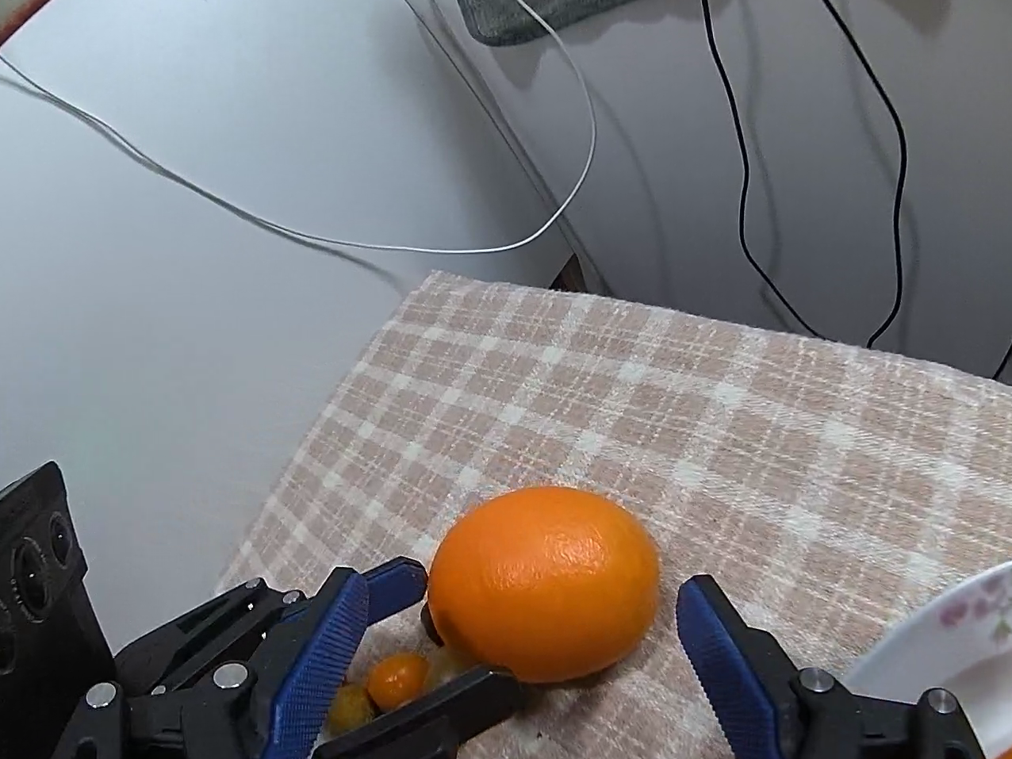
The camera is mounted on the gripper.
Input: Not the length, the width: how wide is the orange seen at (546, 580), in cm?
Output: around 7.1 cm
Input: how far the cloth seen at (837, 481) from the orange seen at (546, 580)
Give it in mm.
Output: around 111 mm
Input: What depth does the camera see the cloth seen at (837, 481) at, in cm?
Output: around 14.8 cm
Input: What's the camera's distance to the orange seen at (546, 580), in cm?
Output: around 13.0 cm
